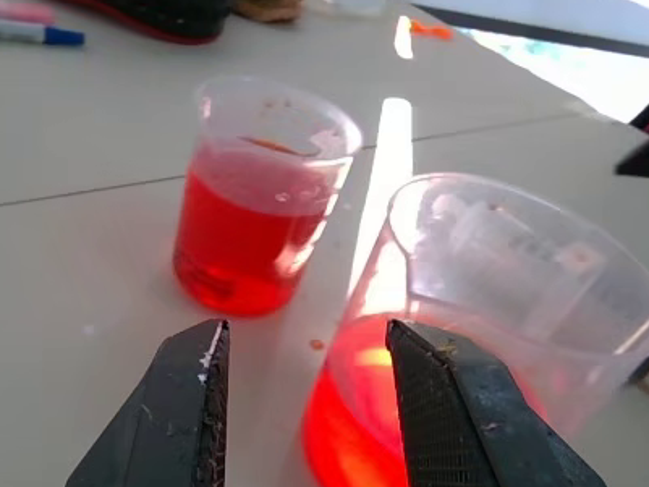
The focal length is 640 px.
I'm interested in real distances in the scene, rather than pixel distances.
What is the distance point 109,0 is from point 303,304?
0.365 meters

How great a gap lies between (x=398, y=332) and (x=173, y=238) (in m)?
0.261

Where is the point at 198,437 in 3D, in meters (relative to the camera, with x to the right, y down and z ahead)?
(-0.013, 0.020, 0.065)

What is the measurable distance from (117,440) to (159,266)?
26.2 cm

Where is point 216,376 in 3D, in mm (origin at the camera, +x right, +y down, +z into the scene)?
(-13, 16, 77)

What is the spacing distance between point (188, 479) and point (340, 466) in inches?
6.96

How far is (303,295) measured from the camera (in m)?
0.338

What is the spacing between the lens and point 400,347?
0.095m

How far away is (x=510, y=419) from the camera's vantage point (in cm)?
7.1

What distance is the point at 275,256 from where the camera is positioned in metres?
0.293

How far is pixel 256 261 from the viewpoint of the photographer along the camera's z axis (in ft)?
0.950

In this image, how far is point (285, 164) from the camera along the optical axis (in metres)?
0.268

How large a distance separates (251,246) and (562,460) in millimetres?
227

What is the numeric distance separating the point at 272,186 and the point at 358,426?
108mm

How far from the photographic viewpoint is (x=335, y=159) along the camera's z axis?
0.288 m

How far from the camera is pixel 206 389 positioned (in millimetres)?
72

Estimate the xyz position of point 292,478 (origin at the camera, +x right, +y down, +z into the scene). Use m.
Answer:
(-0.012, 0.090, 0.239)

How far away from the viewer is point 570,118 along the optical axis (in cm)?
78.8
